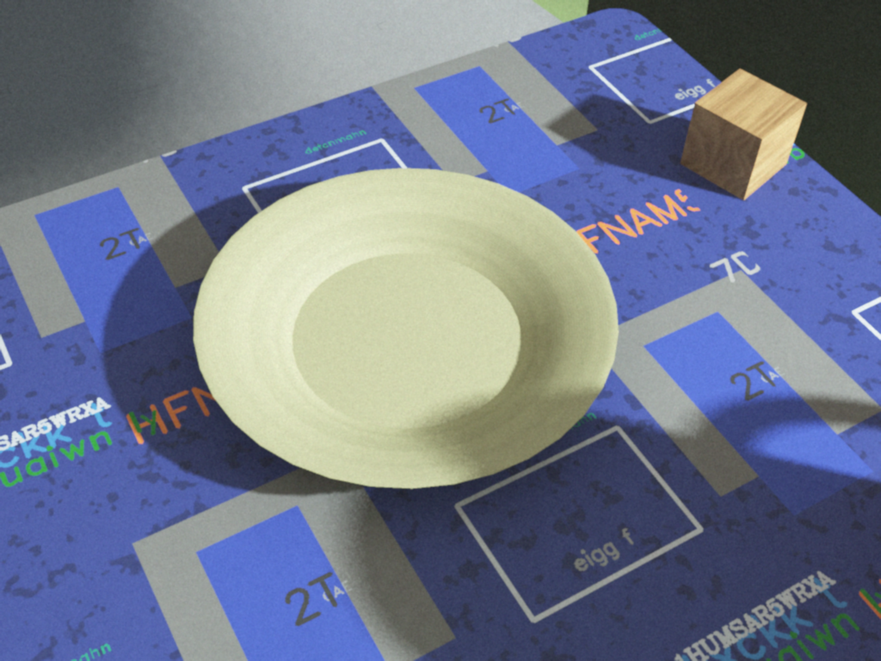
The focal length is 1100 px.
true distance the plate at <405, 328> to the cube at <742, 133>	0.150 metres
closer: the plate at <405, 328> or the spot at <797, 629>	The spot at <797, 629>
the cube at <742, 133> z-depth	0.417 metres
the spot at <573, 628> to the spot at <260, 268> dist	0.164 metres
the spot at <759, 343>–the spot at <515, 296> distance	0.087 metres
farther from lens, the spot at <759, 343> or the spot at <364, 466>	The spot at <759, 343>
